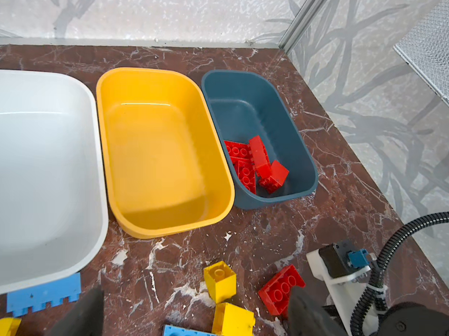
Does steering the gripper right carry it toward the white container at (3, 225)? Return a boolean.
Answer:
False
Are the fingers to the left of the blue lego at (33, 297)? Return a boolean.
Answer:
False
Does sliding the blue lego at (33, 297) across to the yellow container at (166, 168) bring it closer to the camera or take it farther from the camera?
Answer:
Farther
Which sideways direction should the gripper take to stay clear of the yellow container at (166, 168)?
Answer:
Right
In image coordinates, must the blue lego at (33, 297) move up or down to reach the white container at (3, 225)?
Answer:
Up
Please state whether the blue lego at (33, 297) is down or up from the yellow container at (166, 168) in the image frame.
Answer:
Down
